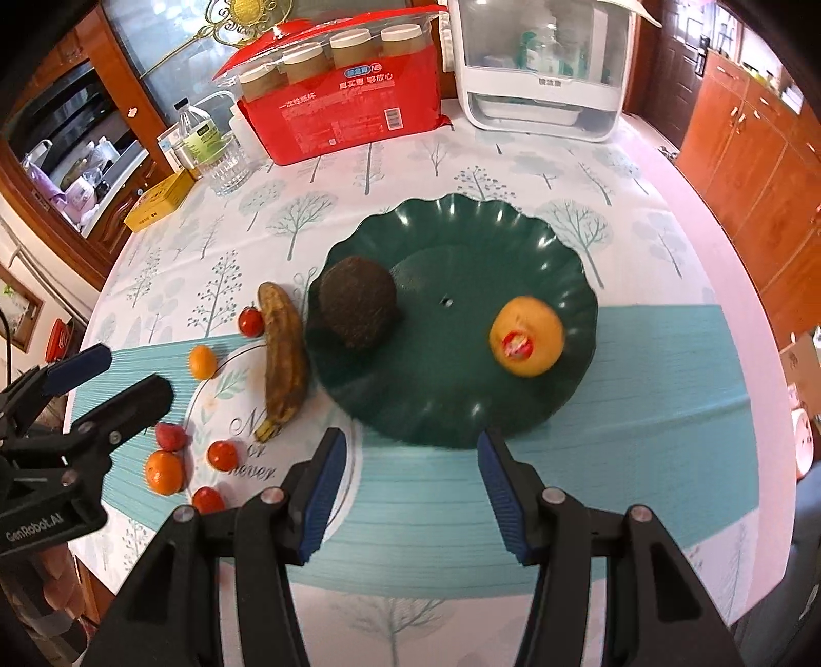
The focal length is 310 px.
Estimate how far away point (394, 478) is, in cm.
21.7
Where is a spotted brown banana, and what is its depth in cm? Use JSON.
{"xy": [282, 359], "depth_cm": 23.4}
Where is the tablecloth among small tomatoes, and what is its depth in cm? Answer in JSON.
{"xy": [193, 470], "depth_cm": 23.8}
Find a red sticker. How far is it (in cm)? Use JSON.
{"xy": [517, 346], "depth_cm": 19.1}
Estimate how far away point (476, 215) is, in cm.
28.2
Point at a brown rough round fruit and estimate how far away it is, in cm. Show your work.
Position in the image: (358, 303)
Edges: (333, 335), (384, 266)
Apparent size = sqrt((384 - 333)^2 + (335 - 266)^2) = 86 px
Physical size: about 6.4 cm
Distance from the camera = focal length * physical size / apparent size = 310 * 6.4 / 86 = 23.1 cm
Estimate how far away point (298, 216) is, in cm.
35.4
